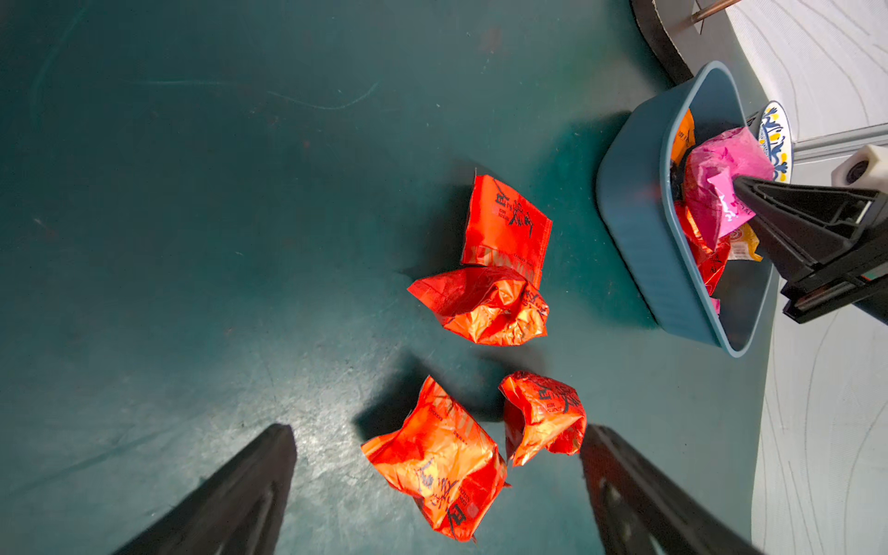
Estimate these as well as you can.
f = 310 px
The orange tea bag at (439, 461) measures 7 cm across.
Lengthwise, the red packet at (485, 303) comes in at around 7 cm.
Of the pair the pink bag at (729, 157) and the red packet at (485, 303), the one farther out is the pink bag.
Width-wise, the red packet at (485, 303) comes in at 4 cm.
